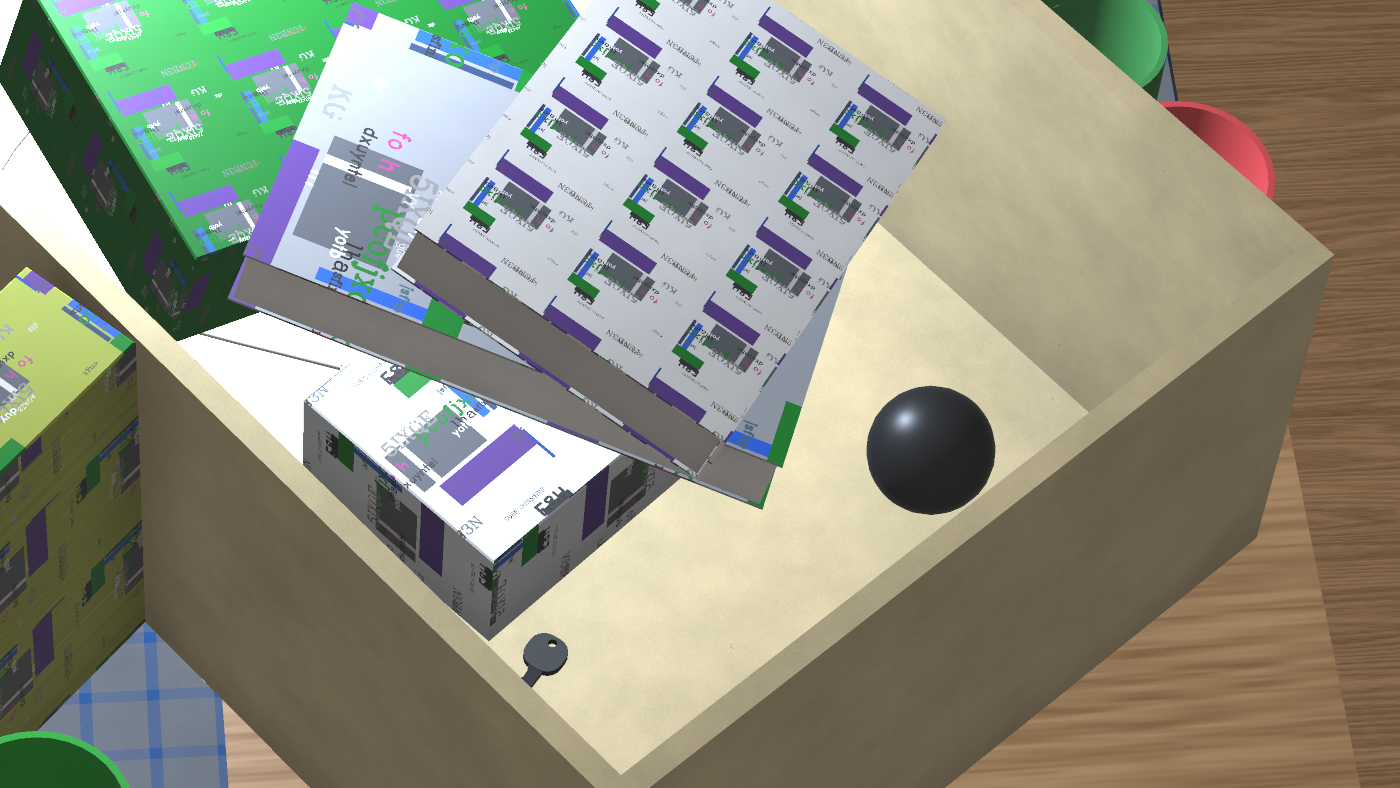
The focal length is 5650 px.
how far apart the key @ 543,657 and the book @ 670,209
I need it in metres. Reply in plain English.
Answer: They're about 0.23 metres apart.
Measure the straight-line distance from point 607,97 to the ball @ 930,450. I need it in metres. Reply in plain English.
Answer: I'd say 0.23 metres.
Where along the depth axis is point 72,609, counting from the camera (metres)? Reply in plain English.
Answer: I'd estimate 2.37 metres.
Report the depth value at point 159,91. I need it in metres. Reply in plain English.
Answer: The camera is 2.38 metres from point 159,91.
